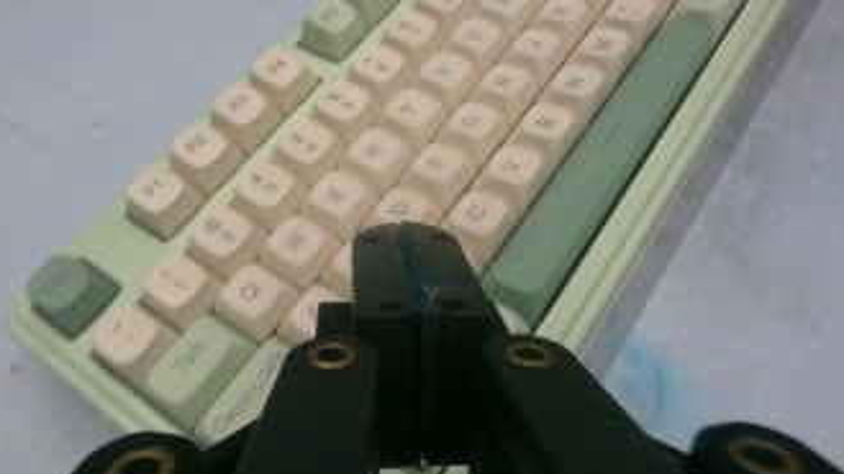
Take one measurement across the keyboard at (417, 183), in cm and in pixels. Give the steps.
True span: about 20.9 cm
Edge pixels: (27, 283), (726, 105)
Apparent span = sqrt((726 - 27)^2 + (283 - 105)^2) = 721 px
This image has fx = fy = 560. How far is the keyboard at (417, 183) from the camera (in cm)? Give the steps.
Distance from the camera = focal length * true span / apparent span = 560 * 20.9 / 721 = 16.2 cm
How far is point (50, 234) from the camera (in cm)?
21.5
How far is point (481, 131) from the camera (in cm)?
16.3
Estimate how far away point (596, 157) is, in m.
0.154
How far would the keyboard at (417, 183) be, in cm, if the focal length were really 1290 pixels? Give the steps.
Distance from the camera = focal length * true span / apparent span = 1290 * 20.9 / 721 = 37.4 cm
